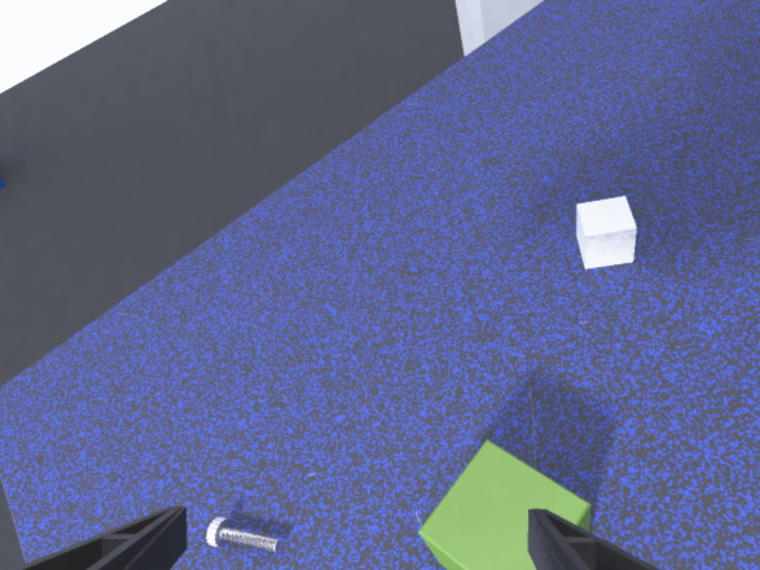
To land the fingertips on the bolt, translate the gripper 8.2 centimeters to the left, 7.7 centimeters down and 16.1 centimeters forward.
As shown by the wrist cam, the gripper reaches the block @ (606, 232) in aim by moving up.
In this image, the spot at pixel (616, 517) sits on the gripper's right.
